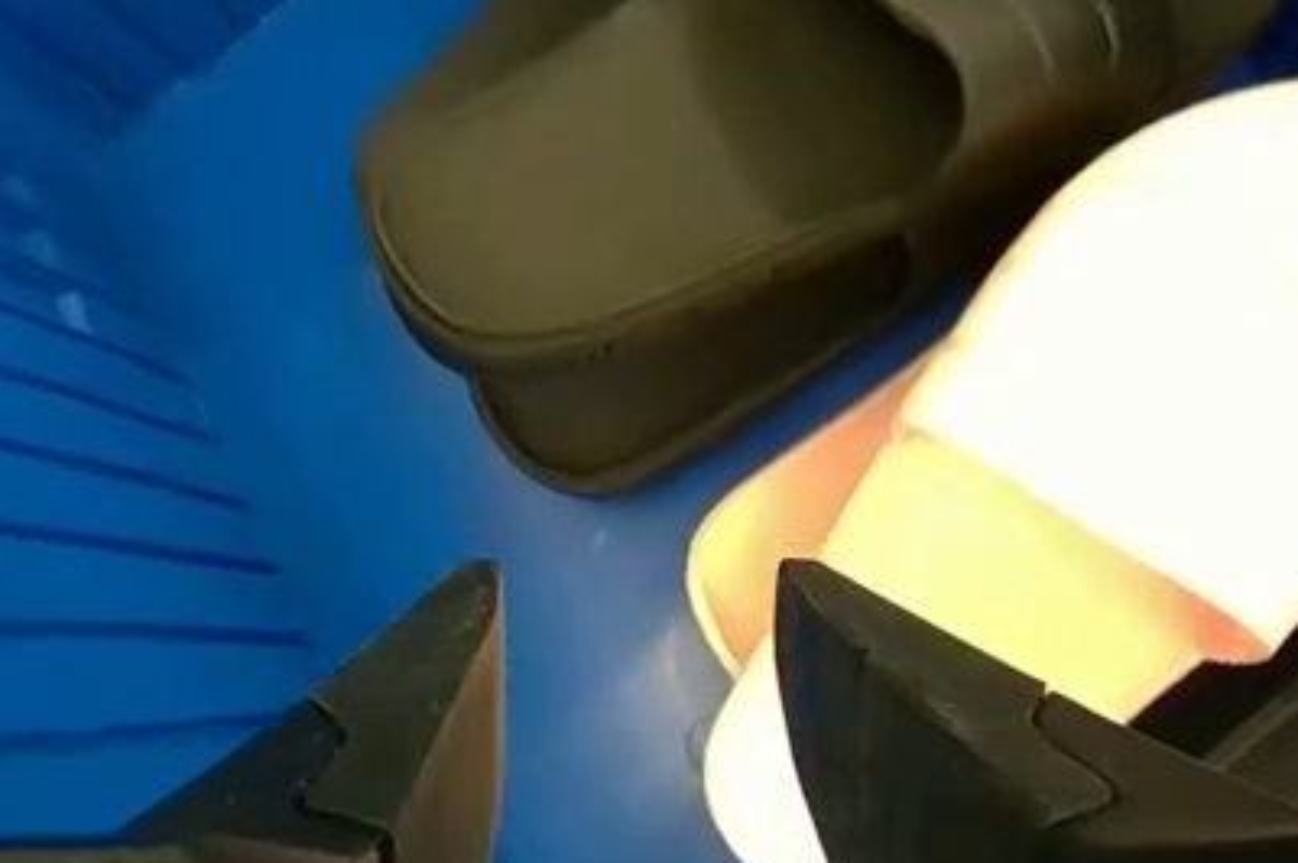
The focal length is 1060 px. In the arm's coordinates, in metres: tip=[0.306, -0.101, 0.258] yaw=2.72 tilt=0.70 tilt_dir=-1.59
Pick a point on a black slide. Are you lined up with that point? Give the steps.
Black slide: pixel (816, 43)
Where the gripper would land if lowered vertically: (839, 683)
Offset right in the picture ≈ 0.013 m (measured parallel to the ground, though from here the point appears left of the landing spot)
Offset up in the picture ≈ 0.167 m
Picture right, in the arm's axes = (cos(yaw), sin(yaw)) = (cos(2.72), sin(2.72)) = (-0.912, 0.409)
Picture up, in the arm's axes = (-sin(yaw), cos(yaw)) = (-0.409, -0.912)
Move = offset right × picture right + offset up × picture up = 0.013 × (-0.912, 0.409) + 0.167 × (-0.409, -0.912) = (-0.080, -0.147) m
Target = tip + move = (0.306, -0.101) + (-0.080, -0.147) = (0.226, -0.248) m
Distance to move = √((-0.080)² + (-0.147)²) = 0.167 m
Lined up (within 0.02 m)? 0.167 ≥ 0.02, so no
